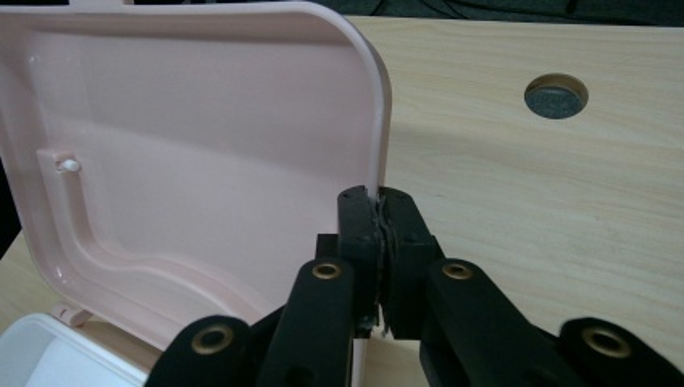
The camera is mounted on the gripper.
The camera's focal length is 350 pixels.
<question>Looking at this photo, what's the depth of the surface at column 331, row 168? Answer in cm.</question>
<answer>15.4</answer>
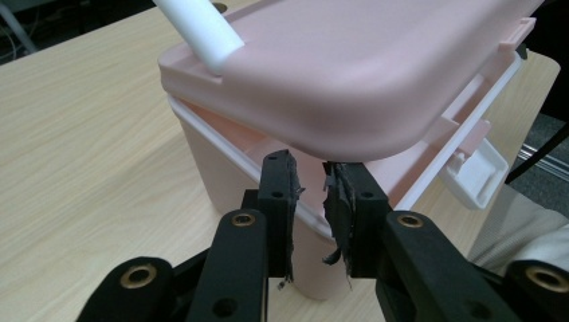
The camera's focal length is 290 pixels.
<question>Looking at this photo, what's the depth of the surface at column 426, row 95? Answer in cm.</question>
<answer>11.0</answer>
